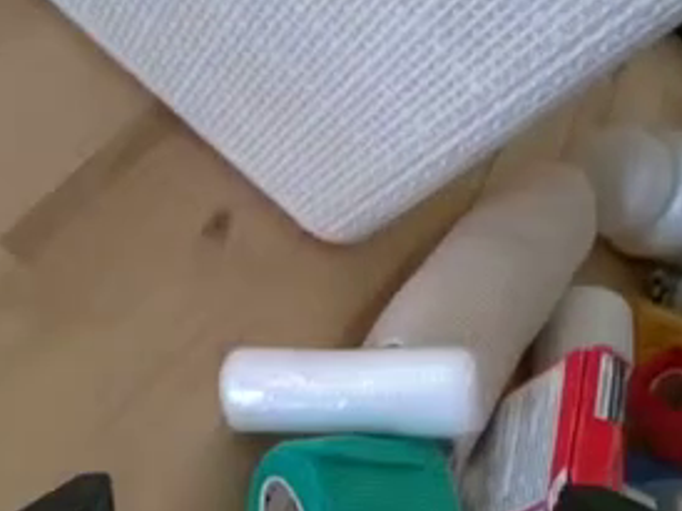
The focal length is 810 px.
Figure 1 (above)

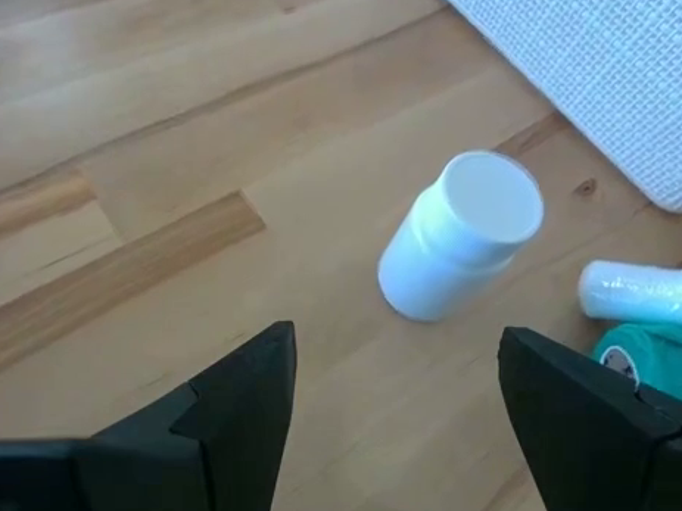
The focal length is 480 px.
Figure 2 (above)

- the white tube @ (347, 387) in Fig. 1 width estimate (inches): 1.0
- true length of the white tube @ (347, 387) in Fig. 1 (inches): 3.0
